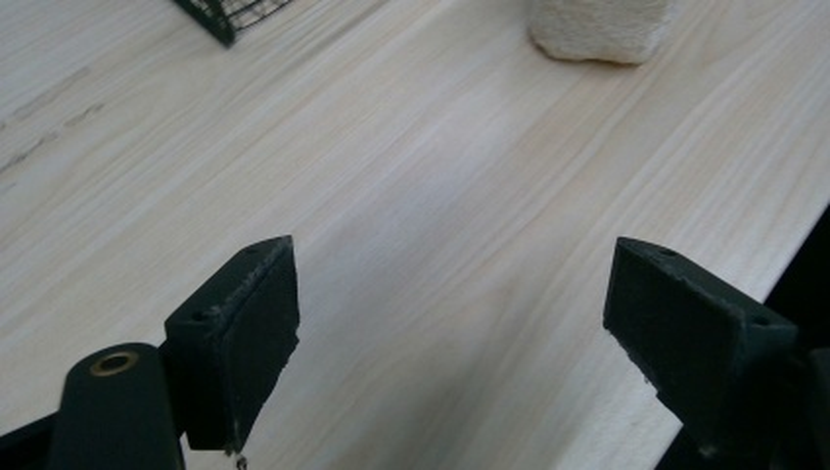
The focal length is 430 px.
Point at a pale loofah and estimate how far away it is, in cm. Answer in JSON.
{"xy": [584, 30], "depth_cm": 17.7}
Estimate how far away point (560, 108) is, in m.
0.186
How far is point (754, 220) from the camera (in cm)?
16.1
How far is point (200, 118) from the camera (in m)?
0.194
